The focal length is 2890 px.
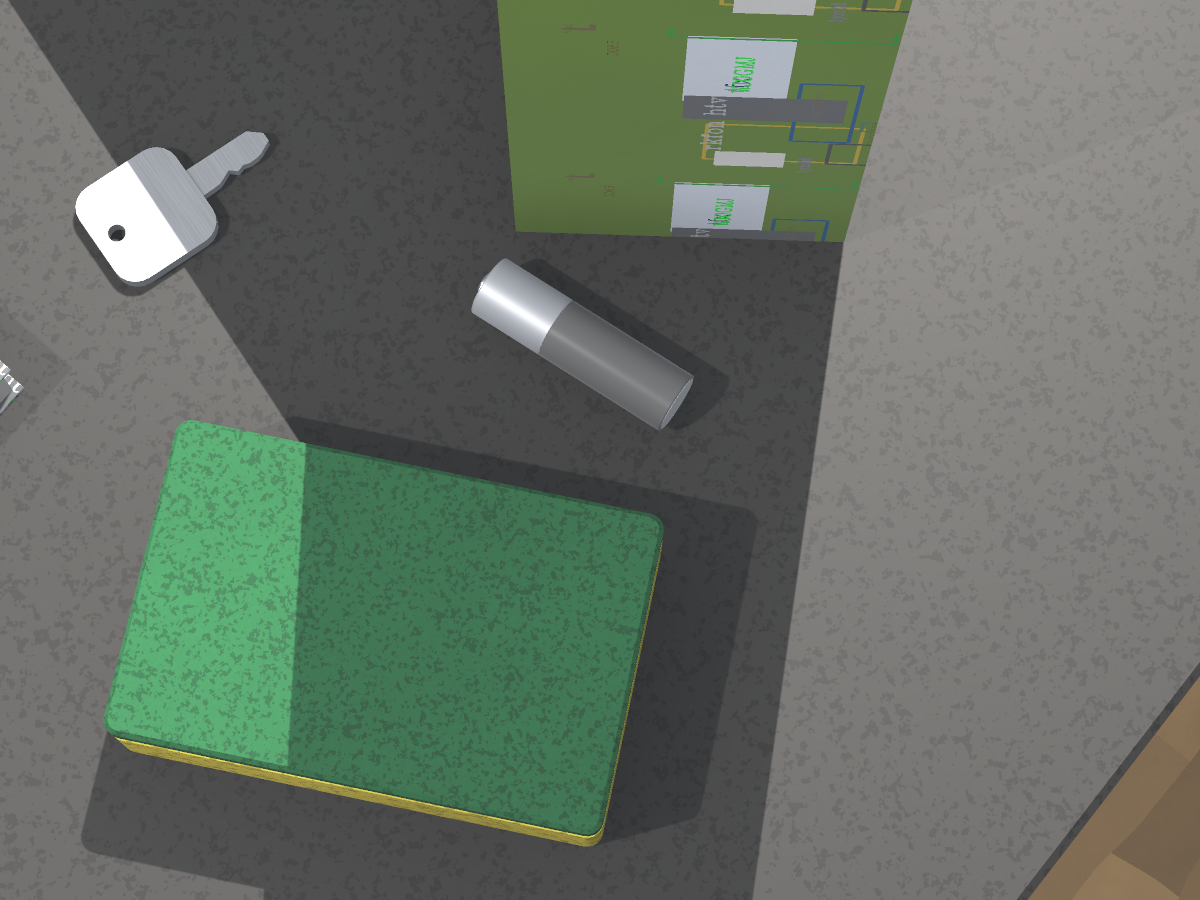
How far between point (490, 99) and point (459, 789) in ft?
0.537

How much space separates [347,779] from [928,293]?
172mm

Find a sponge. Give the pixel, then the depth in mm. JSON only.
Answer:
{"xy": [386, 632], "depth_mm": 603}

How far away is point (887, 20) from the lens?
0.523 m

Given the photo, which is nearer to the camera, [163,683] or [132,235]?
[163,683]

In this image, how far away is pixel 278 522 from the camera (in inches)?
23.93

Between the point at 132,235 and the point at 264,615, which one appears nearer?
the point at 264,615

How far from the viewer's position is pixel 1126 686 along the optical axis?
629 mm

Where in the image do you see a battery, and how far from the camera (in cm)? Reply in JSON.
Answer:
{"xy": [581, 343], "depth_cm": 63.2}

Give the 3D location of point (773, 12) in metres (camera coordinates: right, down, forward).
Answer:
(0.031, -0.079, 0.521)

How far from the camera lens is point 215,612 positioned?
60.3cm

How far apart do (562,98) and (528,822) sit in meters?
0.148

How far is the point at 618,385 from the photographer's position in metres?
0.632

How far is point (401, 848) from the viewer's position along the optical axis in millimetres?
621

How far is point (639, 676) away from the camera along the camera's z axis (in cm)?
62.9

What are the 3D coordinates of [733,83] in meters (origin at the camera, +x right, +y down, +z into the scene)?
(0.026, -0.071, 0.557)

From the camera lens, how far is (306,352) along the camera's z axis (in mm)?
646

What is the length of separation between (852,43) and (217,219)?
0.180m
